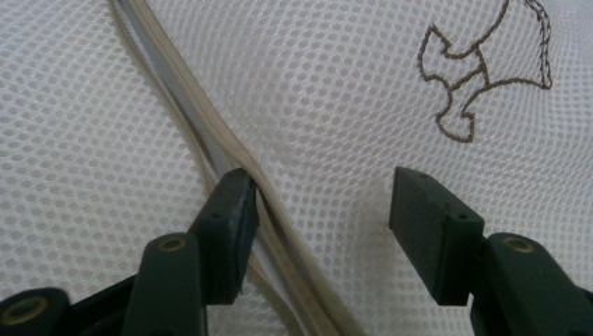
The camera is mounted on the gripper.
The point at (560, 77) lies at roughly 0.16 m from the camera.
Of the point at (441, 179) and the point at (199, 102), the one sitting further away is the point at (441, 179).
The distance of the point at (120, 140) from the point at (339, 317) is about 0.09 m.
